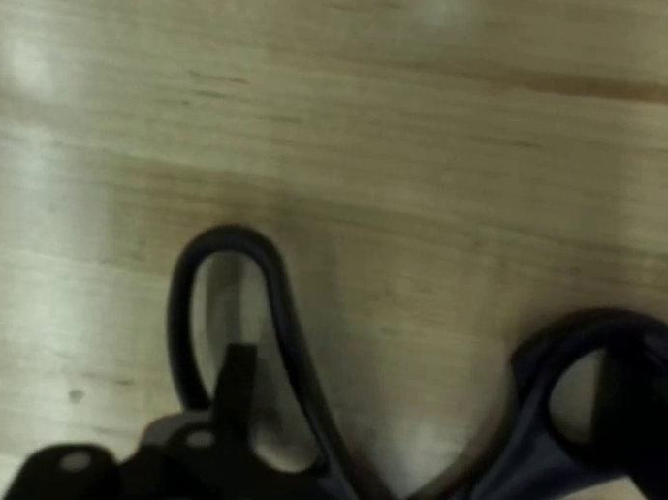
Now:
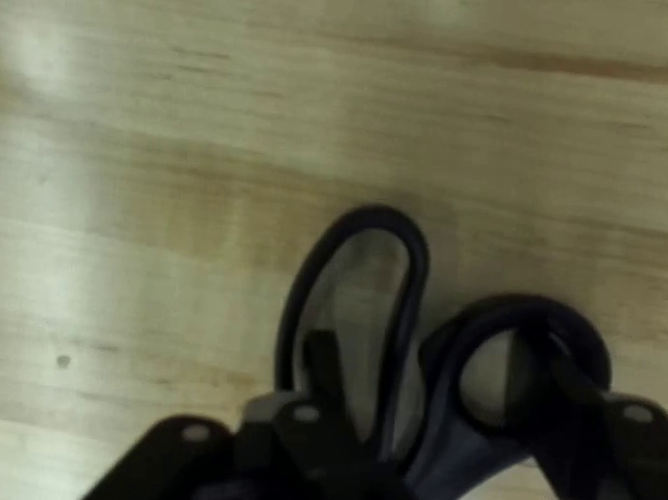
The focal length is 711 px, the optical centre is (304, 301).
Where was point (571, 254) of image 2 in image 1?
[605, 283]
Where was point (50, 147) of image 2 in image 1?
[63, 176]
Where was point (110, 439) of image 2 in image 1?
hidden
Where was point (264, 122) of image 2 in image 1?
[285, 149]
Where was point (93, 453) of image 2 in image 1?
hidden
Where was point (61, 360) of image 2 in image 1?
[74, 395]
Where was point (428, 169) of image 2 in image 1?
[456, 196]
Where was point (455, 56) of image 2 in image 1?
[484, 80]
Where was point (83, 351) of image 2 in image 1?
[97, 385]
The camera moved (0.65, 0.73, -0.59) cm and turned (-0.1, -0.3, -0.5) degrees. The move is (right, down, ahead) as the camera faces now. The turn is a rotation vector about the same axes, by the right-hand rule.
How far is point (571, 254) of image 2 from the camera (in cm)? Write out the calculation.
Same point in image 1: (605, 283)
Lens distortion: small
Without the rotation = (605, 283) rotated by (0.1, 0.3, 0.5) degrees = (610, 284)
Parallax in x = 610 - 571 = 39 px
Pixels from centre = 610 - 304 = 306 px
Depth = (focal length * move right - pixels from centre * move ahead) / parallax = (711 * 0.65 - 306 * (-0.59)) / 39 = (462.15 - (-180.54)) / 39 = 642.69 / 39 = 16.5 cm
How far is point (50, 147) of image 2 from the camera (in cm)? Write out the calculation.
Same point in image 1: (63, 176)
Lens distortion: small
Without the rotation = (63, 176) rotated by (0.1, 0.3, 0.5) degrees = (68, 173)
Parallax in y = 173 - 147 = 26 px
Pixels from centre = 173 - 301 = -128 px
Depth = (focal length * move down - pixels from centre * move ahead) / parallax = (711 * 0.73 - (-128) * (-0.59)) / 26 = (519.03 - 75.52) / 26 = 443.51 / 26 = 17.1 cm
